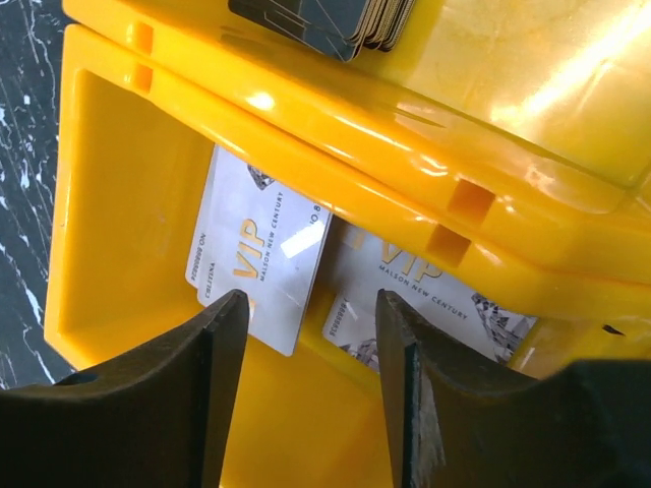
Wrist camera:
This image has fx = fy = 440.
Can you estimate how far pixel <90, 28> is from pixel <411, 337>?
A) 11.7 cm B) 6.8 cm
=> A) 11.7 cm
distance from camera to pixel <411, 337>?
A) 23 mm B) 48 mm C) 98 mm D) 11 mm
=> C) 98 mm
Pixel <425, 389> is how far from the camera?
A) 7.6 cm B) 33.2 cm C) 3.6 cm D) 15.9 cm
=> A) 7.6 cm
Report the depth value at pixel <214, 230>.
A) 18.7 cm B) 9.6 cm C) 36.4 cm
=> A) 18.7 cm
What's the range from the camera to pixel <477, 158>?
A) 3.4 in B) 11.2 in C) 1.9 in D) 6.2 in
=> A) 3.4 in
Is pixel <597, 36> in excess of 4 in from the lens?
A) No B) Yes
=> B) Yes
